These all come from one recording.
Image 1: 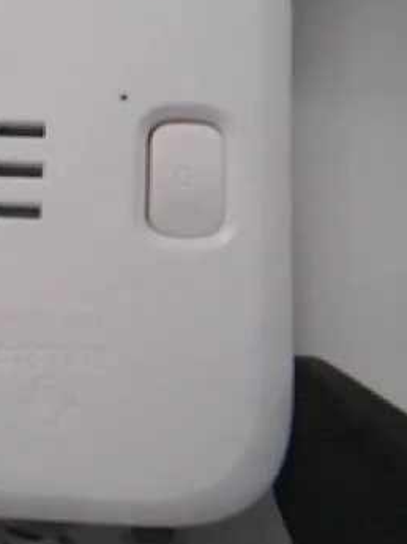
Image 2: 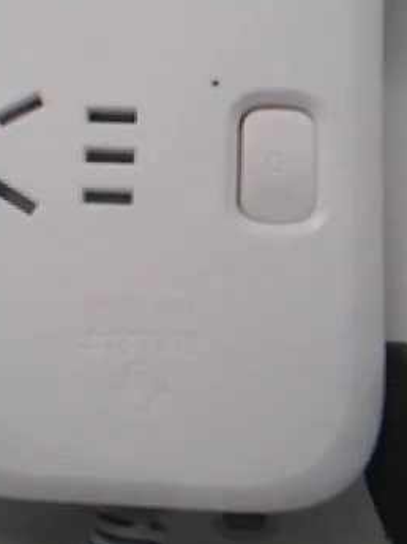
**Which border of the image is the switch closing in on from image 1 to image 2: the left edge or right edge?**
right edge

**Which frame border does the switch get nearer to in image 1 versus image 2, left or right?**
left

